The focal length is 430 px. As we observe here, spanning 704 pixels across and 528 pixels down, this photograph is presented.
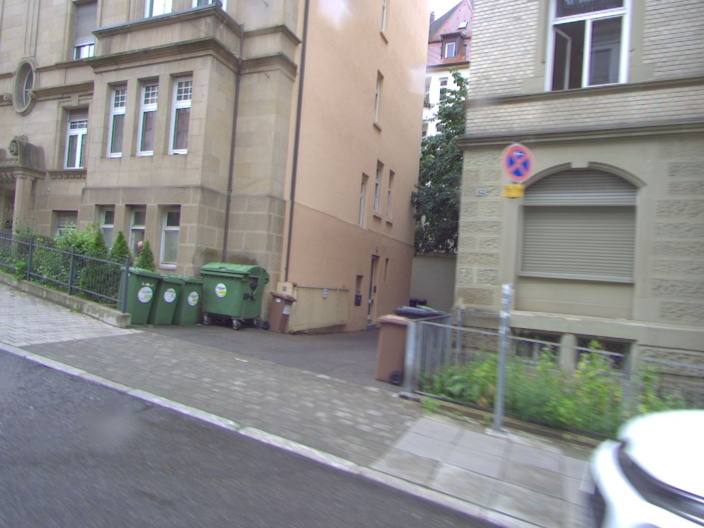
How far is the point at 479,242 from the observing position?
8.66 m

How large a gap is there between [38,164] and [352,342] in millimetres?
11538

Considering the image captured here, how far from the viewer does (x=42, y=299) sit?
9.65m

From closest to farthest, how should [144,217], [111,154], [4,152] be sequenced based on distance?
[144,217] < [111,154] < [4,152]

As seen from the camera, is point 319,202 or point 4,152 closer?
point 319,202

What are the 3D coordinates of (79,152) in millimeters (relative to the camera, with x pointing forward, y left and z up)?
(14095, 8572, 3383)

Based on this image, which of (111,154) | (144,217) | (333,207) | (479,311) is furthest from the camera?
(333,207)

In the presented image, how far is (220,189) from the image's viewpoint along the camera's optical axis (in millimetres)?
11065

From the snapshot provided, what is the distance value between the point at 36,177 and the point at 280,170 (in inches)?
344

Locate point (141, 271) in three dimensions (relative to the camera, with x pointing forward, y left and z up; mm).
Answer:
(8429, 4021, -146)

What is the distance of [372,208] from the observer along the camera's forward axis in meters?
16.8

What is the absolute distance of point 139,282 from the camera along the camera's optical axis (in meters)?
8.43

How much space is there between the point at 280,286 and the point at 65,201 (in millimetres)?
7875

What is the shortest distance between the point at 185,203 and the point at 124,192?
2.07 meters

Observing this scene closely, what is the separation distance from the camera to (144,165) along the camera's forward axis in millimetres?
11226

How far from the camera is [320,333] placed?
13355mm

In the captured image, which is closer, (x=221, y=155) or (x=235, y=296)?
(x=235, y=296)

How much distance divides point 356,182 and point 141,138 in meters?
6.82

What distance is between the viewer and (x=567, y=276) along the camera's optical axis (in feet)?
26.2

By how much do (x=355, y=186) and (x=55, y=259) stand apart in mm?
9035

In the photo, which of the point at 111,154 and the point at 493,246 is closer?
the point at 493,246

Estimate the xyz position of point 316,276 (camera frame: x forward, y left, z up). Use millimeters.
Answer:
(13001, 1060, -379)

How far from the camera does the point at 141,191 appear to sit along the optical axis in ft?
36.3
